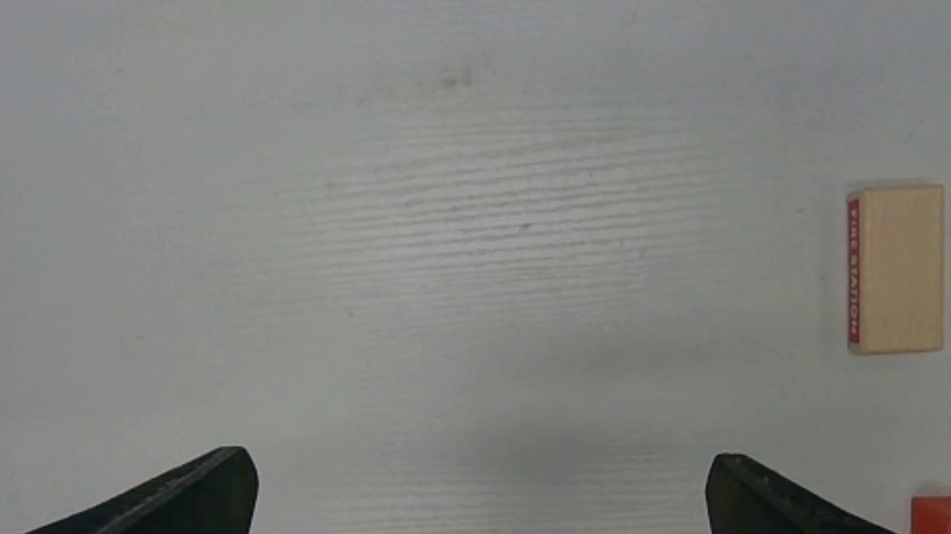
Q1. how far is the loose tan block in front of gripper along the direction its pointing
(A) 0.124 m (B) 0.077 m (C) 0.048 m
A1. (A)

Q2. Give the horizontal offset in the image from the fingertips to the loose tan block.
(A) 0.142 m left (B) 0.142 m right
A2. (B)

